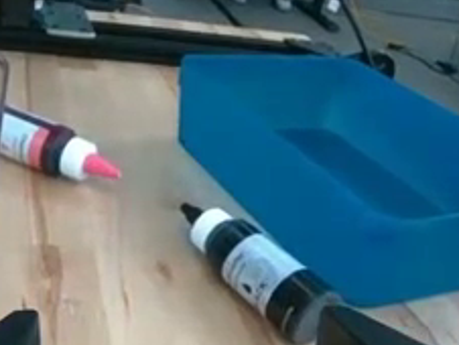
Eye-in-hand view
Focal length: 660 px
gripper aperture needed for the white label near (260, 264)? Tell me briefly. 3.3cm
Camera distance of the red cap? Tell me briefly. Roughly 45.1cm.
